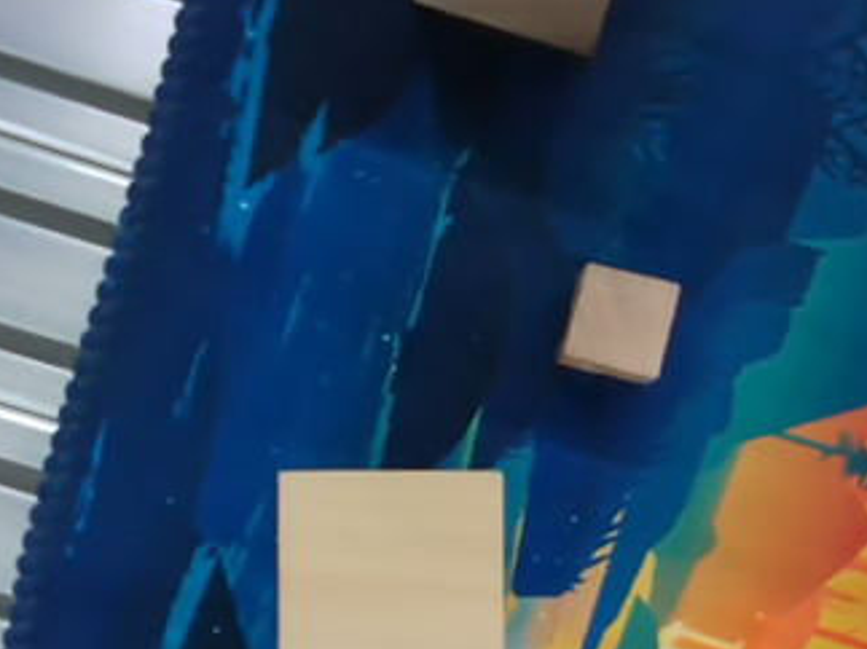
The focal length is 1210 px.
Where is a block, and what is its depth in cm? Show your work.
Location: (390, 532)
Edges: (280, 580), (503, 580)
Apparent span = 503 - 280 = 223 px
Real span ≈ 6.0 cm
Depth = focal length * real span / apparent span = 1210 * 6.0 / 223 = 32.6 cm
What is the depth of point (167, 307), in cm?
38.1
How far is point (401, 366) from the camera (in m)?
0.387
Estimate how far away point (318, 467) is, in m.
0.386
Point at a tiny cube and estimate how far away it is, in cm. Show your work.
Location: (624, 301)
Edges: (607, 373), (632, 274)
Apparent span = sqrt((632 - 607)^2 + (373 - 274)^2) = 102 px
Real span ≈ 3.0 cm
Depth = focal length * real span / apparent span = 1210 * 3.0 / 102 = 35.6 cm
